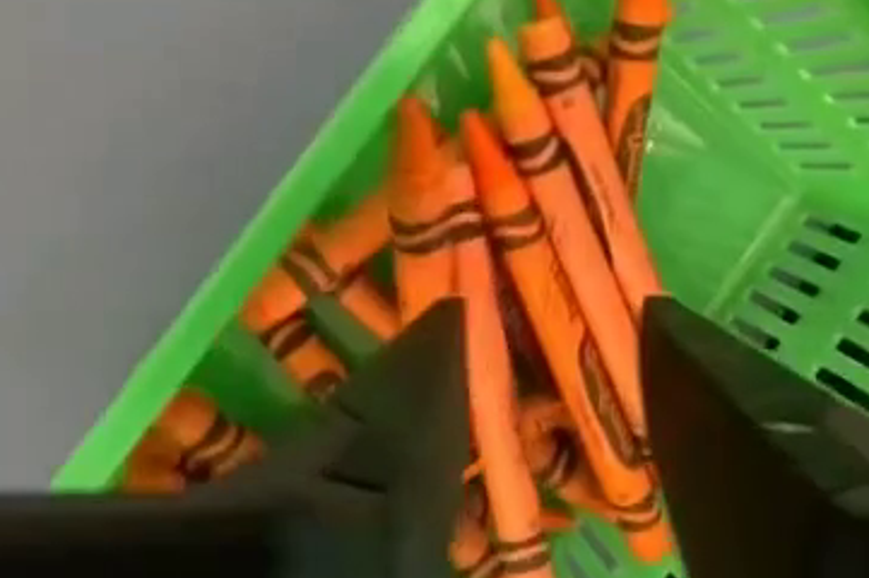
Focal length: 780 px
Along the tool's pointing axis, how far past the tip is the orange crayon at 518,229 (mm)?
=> Approx. 25mm.
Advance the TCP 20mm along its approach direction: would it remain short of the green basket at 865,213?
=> Yes.
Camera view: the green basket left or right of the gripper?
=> That's right.
